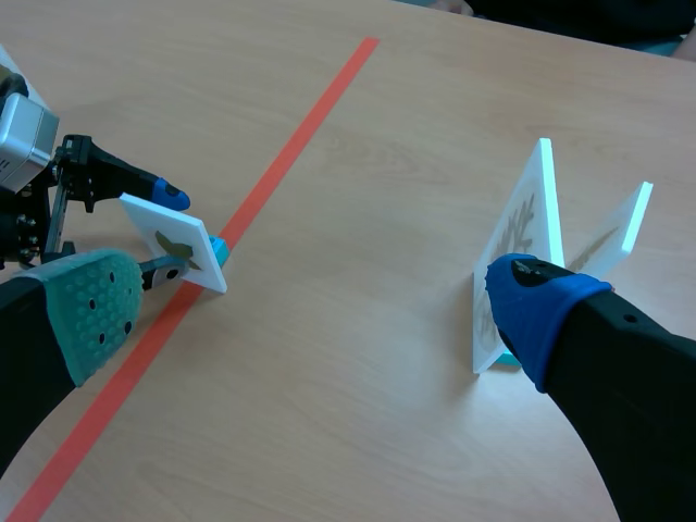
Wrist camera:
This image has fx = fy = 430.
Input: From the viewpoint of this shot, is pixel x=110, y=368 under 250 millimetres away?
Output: No
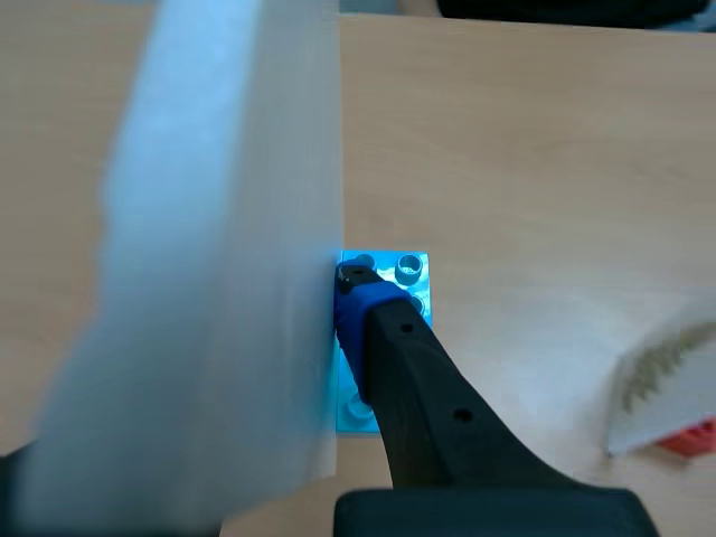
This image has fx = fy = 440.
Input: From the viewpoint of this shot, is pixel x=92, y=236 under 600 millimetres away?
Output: Yes
